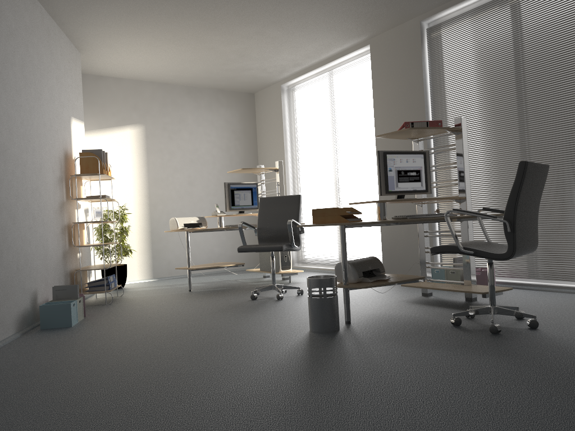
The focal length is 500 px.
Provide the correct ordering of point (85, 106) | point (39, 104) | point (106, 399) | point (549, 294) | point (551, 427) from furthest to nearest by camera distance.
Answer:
point (85, 106) → point (39, 104) → point (549, 294) → point (106, 399) → point (551, 427)

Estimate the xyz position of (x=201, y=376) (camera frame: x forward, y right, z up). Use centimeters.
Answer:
(253, -44, -82)

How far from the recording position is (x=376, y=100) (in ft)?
20.3

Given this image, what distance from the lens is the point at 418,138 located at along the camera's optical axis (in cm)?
460

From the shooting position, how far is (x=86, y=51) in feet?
20.1

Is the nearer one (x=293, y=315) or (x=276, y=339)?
(x=276, y=339)

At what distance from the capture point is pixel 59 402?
227 centimetres

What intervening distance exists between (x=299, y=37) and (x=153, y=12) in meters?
1.78

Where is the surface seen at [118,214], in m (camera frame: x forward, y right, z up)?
(7.15, -2.43, 0.01)

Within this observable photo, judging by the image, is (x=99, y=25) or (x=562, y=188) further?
(x=99, y=25)

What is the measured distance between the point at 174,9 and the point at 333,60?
2.51 meters

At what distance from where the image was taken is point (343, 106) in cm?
679

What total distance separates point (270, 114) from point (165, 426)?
6.72 metres

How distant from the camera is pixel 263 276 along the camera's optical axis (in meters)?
7.11

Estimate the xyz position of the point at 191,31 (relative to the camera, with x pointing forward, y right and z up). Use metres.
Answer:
(5.67, -1.09, 2.10)

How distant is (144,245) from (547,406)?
6.27m

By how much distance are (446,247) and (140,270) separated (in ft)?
17.0

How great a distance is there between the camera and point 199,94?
7.96 metres

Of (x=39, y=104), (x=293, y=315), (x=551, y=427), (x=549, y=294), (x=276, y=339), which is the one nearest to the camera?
(x=551, y=427)

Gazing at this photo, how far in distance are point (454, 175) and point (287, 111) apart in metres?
3.37

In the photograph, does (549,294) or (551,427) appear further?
(549,294)

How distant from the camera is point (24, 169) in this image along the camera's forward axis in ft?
13.7

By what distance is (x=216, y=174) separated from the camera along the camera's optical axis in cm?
807
